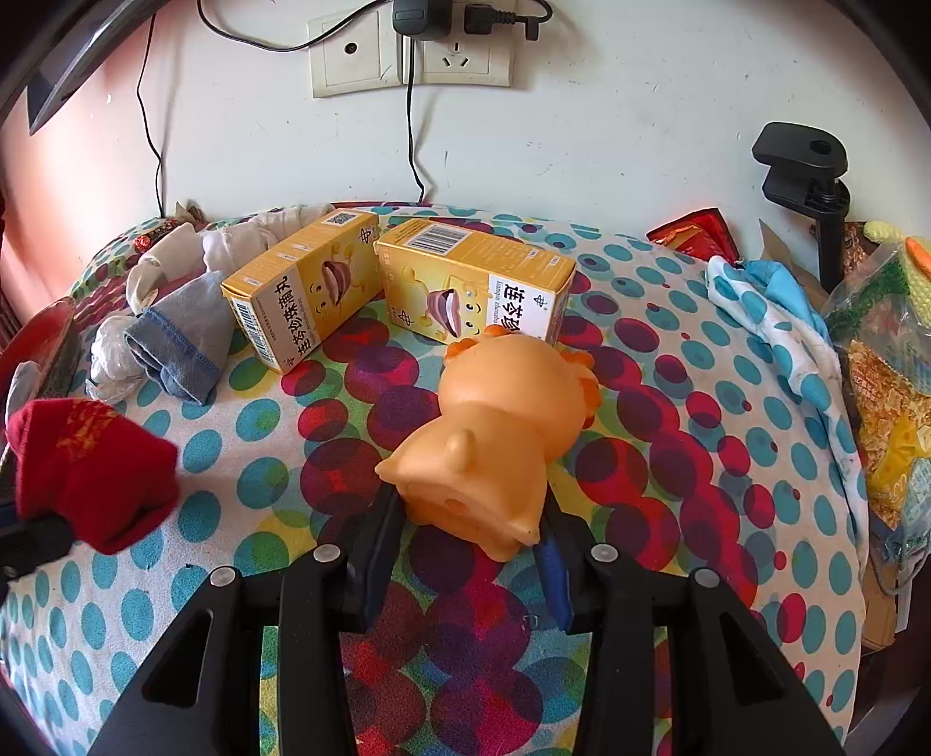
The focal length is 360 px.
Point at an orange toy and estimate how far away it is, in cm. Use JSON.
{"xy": [518, 400], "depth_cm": 10.1}
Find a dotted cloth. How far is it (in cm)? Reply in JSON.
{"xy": [703, 460], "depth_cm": 13.1}
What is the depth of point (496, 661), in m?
0.088
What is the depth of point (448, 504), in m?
0.093
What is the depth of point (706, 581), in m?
0.061
